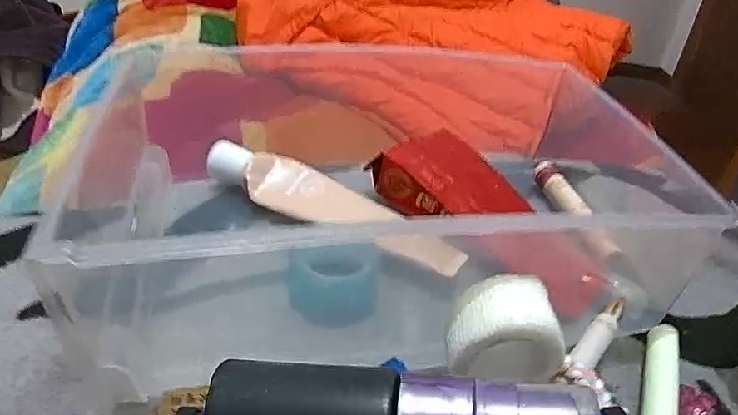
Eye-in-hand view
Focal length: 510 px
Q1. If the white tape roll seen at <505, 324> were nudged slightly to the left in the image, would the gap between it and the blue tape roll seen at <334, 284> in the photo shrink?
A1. Yes.

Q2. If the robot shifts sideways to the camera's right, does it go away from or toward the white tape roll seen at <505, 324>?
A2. Toward.

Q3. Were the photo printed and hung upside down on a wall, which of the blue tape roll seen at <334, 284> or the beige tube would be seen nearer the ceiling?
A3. The blue tape roll.

